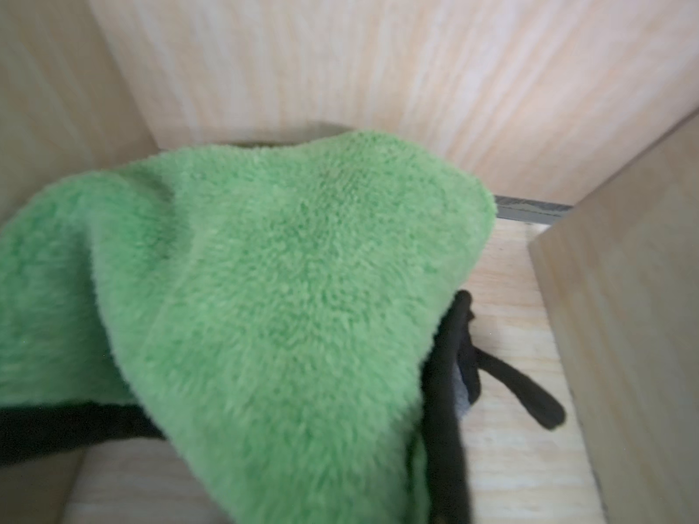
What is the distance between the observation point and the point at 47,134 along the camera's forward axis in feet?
0.219

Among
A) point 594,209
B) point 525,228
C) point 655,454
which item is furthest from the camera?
point 525,228

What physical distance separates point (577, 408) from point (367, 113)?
14.0cm

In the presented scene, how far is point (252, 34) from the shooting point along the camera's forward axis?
0.263 ft

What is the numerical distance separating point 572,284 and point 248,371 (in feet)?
0.469

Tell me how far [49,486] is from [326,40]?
5.70 inches

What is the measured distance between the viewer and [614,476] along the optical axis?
11.0cm

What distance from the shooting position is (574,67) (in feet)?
0.288

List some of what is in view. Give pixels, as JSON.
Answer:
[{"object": "cloth", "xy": [264, 294]}]

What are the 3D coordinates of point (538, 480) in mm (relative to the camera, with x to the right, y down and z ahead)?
(70, 76, 113)

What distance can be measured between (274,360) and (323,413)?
1.6 centimetres

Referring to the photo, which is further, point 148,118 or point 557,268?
point 557,268

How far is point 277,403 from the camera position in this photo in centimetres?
6.6

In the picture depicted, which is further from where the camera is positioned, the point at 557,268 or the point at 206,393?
the point at 557,268

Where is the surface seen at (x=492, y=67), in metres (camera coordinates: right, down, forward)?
(0.042, -0.054, 0.088)

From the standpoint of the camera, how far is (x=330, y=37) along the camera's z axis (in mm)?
81

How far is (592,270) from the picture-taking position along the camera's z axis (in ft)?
0.420

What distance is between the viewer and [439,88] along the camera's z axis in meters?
0.093
